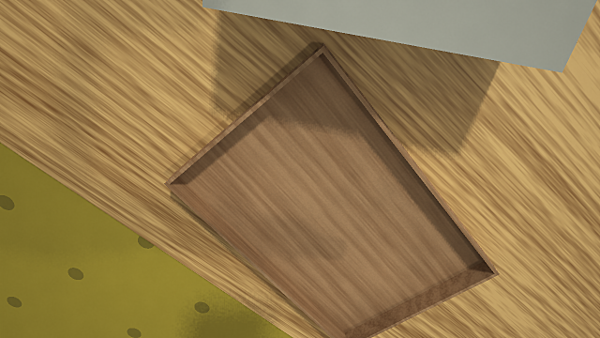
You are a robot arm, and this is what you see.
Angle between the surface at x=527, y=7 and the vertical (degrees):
90 deg
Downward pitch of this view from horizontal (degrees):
65 deg
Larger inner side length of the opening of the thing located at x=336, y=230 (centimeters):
13.3 cm
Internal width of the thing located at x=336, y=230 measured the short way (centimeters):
9.0 cm
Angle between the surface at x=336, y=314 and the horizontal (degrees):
0 deg
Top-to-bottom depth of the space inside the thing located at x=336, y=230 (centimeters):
1.0 cm
